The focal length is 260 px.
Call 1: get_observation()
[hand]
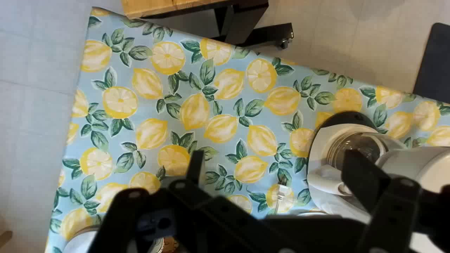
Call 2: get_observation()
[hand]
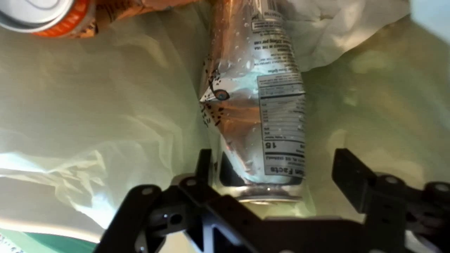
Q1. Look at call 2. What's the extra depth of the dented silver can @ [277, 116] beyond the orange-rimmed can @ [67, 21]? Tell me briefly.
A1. Depth difference is 0.037 m.

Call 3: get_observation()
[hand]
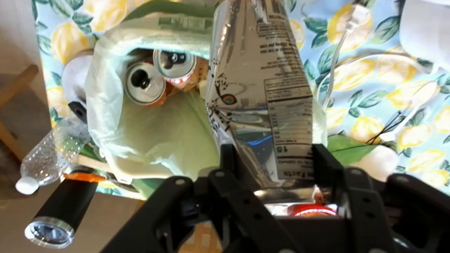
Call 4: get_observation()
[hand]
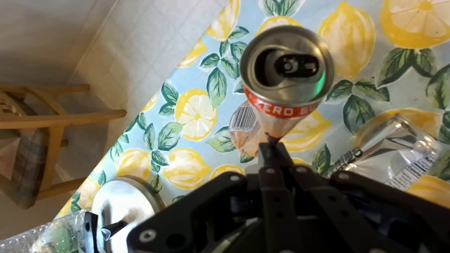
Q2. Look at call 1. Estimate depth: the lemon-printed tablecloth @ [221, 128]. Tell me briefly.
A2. Estimated at 0.621 m.

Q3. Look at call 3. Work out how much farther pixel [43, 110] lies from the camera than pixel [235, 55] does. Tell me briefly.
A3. By about 1.243 m.

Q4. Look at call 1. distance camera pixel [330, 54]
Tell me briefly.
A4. It's roughly 1.363 m from the lens.

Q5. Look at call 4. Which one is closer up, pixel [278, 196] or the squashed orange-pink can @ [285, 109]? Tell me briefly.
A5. Pixel [278, 196] sits closer.

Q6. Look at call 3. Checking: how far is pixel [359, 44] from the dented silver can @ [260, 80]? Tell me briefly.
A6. Around 0.380 m.

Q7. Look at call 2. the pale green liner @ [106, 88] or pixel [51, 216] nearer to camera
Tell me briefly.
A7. That would be pixel [51, 216].

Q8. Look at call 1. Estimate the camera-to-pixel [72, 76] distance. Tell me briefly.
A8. Pixel [72, 76] sits about 1.260 m away.

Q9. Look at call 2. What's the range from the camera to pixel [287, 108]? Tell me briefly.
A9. That's 0.149 m.

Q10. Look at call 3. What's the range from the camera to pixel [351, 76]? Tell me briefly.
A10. Looks like 0.490 m.

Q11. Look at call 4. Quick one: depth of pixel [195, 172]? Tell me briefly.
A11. Maybe 0.394 m.

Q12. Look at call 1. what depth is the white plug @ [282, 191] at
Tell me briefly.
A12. I'd estimate 0.644 m.

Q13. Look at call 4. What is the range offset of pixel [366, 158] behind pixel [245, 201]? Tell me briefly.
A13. 0.132 m.

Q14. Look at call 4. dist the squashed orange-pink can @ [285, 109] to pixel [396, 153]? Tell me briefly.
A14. They're about 0.172 m apart.

